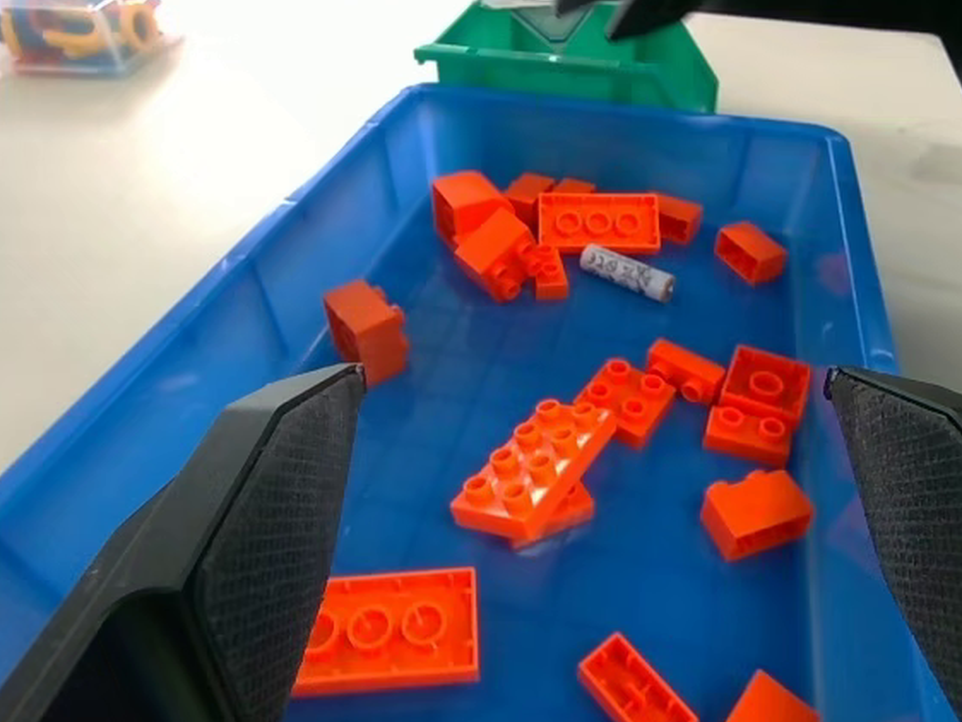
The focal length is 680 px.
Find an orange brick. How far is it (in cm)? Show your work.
Position in the image: (389, 632)
Endpoints: (379, 575), (388, 688)
Size in pixels = sqrt((388 - 379)**2 + (688 - 575)**2) = 113 px
True size ~ 3.0 cm
Depth = focal length * true size / size in pixels = 680 * 3.0 / 113 = 18.1 cm
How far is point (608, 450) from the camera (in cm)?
24.6
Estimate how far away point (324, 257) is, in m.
0.288
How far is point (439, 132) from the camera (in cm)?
36.9
